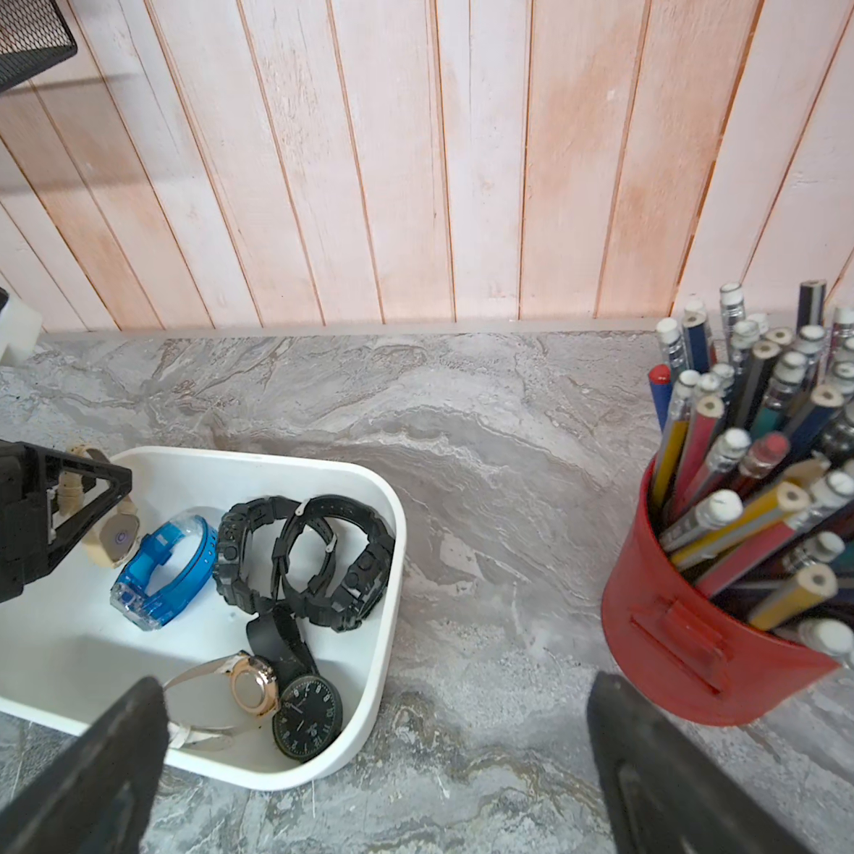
- To withdraw sideways from the tan-strapped watch at pixel (x=109, y=537), should the gripper move to the left or to the right?
1: left
2: right
- 2: right
- What's the sideways direction that gets the gripper in line with the blue watch at pixel (x=163, y=573)?
1: right
2: left
- 2: left
